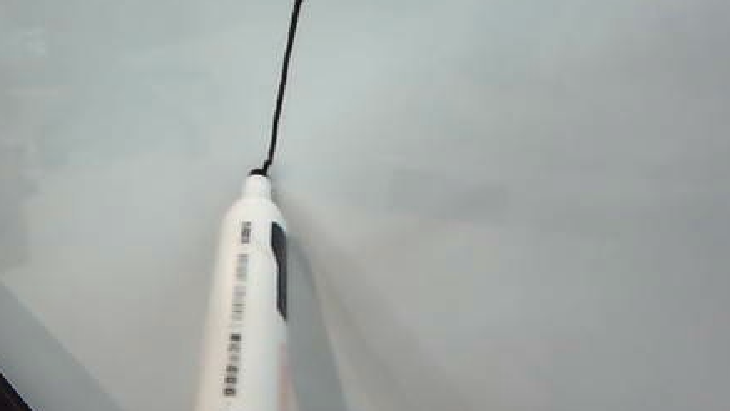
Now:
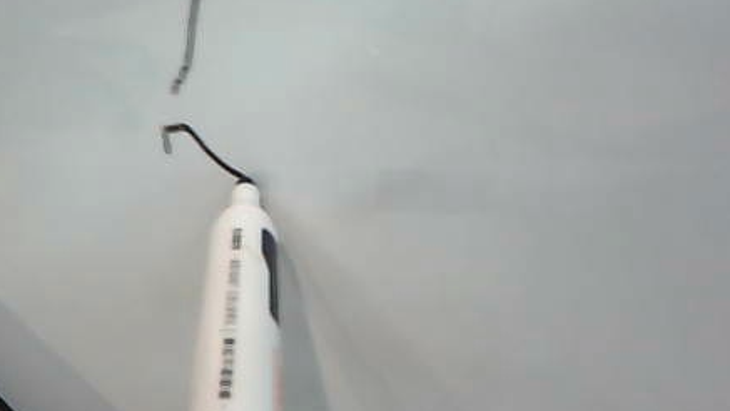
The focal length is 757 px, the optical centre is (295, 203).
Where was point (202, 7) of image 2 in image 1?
[287, 102]
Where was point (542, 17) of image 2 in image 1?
[666, 146]
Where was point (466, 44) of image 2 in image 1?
[577, 165]
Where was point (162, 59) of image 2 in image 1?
[244, 148]
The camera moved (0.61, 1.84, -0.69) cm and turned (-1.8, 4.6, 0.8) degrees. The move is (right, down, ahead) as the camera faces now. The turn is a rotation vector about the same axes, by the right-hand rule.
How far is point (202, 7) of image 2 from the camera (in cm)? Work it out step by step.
Match in image 1: (287, 102)
Lens distortion: small
With the camera's turn undone = (287, 102) rotated by (1.8, -4.6, -0.8) degrees = (224, 78)
Shift in y = 78 - 7 = 71 px
Pixels from centre = 78 - 203 = -125 px
Depth = (focal length × move down - pixels from centre × move ahead) / shift = (757 × 1.84 - (-125) × (-0.69)) / 71 = (1392.88 - 86.25) / 71 = 1306.63 / 71 = 18.4 cm
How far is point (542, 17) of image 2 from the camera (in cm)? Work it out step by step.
Match in image 1: (666, 146)
Lens distortion: small
With the camera's turn undone = (666, 146) rotated by (1.8, -4.6, -0.8) degrees = (593, 120)
Shift in y = 120 - 17 = 103 px
Pixels from centre = 120 - 203 = -83 px
Depth = (focal length × move down - pixels from centre × move ahead) / shift = (757 × 1.84 - (-83) × (-0.69)) / 103 = (1392.88 - 57.27) / 103 = 1335.61 / 103 = 13.0 cm
